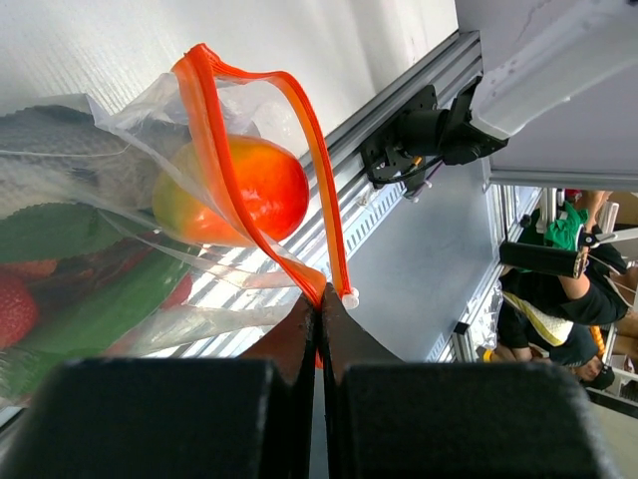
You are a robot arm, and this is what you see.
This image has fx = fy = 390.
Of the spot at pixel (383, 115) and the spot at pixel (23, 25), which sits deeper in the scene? the spot at pixel (383, 115)
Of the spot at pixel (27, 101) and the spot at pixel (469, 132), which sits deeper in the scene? the spot at pixel (469, 132)
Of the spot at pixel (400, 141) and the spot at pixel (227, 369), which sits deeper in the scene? the spot at pixel (400, 141)
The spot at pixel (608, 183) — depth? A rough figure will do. about 72 cm
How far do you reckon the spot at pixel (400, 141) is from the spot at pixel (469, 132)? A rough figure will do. about 10 cm
